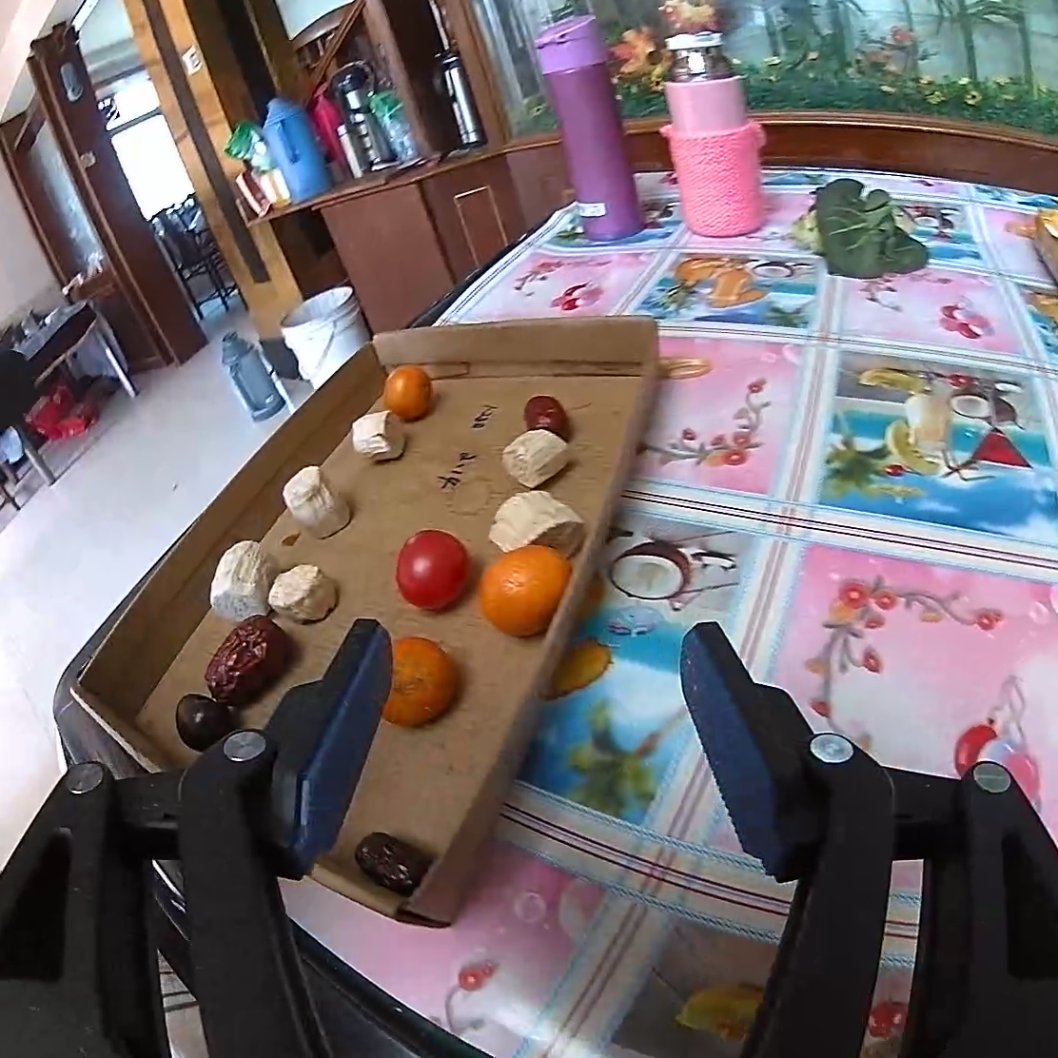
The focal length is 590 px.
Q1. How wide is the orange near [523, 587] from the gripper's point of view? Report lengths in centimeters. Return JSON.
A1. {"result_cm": 2.9}

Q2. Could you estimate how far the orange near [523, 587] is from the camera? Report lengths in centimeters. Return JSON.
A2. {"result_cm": 19.9}

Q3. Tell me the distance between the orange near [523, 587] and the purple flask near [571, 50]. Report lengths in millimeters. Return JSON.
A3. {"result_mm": 467}

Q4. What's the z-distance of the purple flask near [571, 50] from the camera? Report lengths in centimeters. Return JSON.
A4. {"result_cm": 41.3}

